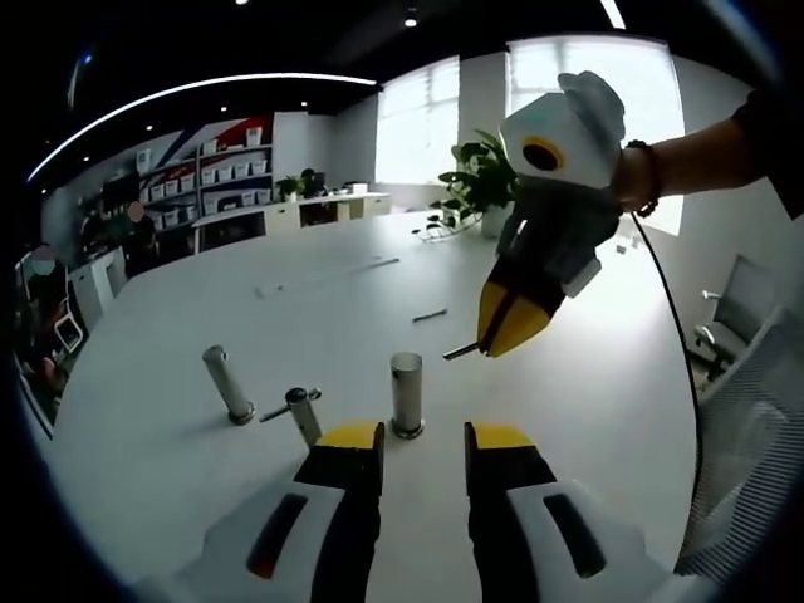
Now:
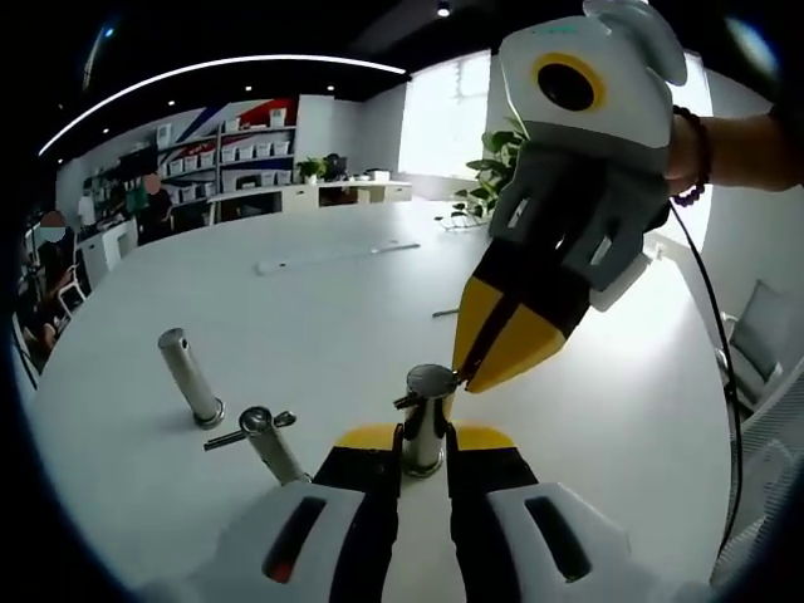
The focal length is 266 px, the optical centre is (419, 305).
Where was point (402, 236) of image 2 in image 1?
[384, 252]
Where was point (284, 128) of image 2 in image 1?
[261, 147]
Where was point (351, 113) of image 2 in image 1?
[325, 127]
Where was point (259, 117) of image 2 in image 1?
[236, 137]
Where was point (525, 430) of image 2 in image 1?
[489, 402]
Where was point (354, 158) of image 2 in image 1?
[332, 173]
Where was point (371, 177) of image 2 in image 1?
[349, 191]
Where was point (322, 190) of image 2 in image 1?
[302, 207]
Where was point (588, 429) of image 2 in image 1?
[544, 400]
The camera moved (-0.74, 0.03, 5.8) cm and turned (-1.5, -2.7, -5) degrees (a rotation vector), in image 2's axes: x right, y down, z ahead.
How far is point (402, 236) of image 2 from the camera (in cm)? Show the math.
Match in image 1: (384, 252)
Lens distortion: small
Corrected for the turn = (384, 252) rotated by (1.5, 2.7, 5) degrees = (402, 243)
Parallax in y = 243 - 236 = 7 px, too small to triangulate
Depth ≈ 55.2 cm
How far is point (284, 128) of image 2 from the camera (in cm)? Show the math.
Match in image 1: (261, 147)
Lens distortion: too large to triangulate
Depth ≈ 356.1 cm
